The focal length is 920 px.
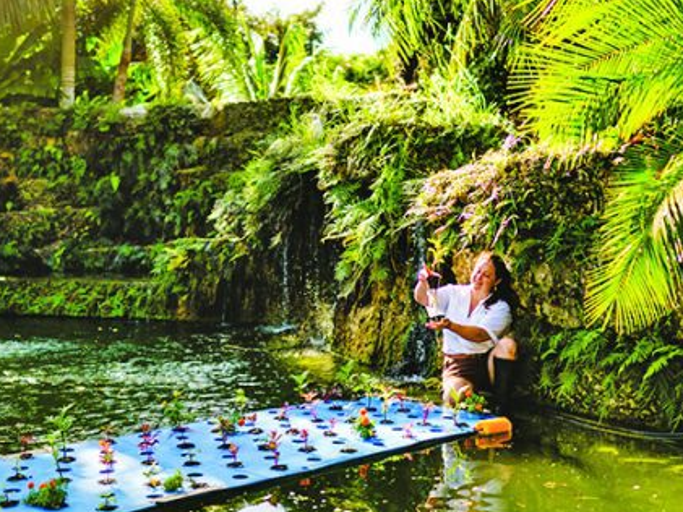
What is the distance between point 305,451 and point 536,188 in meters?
3.35

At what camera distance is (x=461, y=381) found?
7902mm

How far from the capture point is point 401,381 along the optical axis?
371 inches

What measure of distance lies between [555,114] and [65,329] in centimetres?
1064

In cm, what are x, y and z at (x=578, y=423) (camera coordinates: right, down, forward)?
(195, 138, 759)

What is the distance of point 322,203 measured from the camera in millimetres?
12618

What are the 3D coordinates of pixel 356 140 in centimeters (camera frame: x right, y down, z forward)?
(17, -136, 1083)

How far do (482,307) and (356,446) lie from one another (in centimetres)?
191

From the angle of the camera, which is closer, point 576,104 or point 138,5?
point 576,104

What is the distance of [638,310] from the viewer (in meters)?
6.78

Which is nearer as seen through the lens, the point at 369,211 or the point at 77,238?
the point at 369,211

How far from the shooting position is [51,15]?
21.8 m

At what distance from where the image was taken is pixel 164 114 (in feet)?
67.6

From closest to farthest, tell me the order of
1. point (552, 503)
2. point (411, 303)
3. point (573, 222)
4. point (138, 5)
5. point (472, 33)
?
point (552, 503), point (573, 222), point (411, 303), point (472, 33), point (138, 5)

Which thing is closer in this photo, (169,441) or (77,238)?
(169,441)

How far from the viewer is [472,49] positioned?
1246 cm

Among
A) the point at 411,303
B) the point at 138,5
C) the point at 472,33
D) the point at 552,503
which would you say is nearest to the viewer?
the point at 552,503

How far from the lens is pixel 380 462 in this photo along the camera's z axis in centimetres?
639

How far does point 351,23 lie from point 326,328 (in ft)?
14.6

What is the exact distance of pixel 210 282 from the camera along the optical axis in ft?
52.7

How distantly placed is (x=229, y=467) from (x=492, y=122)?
518 cm

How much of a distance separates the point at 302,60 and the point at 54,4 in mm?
6642

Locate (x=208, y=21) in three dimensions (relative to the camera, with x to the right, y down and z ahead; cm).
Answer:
(-350, -617, 2419)
